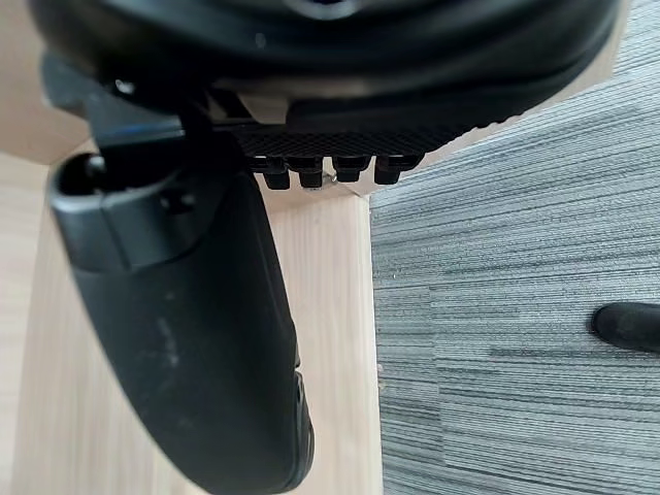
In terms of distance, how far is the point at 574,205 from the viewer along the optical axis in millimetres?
506

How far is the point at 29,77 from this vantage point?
31.3 cm

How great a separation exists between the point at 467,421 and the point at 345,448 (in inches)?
9.07

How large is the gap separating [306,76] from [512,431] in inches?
24.79

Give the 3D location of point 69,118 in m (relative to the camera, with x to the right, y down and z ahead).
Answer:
(-0.316, -0.158, 0.371)

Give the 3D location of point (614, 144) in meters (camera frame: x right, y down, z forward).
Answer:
(0.442, -0.167, 0.490)

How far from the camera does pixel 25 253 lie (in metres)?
0.42

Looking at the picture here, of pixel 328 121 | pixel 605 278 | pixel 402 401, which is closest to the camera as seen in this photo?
pixel 328 121

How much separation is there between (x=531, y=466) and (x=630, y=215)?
1.364 ft

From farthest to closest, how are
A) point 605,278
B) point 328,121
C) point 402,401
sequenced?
point 402,401 → point 605,278 → point 328,121

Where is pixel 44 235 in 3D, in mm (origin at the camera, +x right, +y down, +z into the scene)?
(-365, -19, 391)

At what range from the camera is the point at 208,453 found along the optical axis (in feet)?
0.23

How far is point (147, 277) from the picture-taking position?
50mm

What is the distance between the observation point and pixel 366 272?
66.1cm

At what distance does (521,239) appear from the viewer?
1.770 ft

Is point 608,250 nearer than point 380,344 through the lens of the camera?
Yes

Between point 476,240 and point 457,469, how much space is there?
40.2 cm

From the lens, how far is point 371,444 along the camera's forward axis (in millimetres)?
596

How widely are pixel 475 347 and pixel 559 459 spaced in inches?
7.56

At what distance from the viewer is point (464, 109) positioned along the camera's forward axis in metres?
0.06

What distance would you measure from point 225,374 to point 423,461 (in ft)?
2.13

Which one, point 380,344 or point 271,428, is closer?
point 271,428

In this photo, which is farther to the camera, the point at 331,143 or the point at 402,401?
the point at 402,401
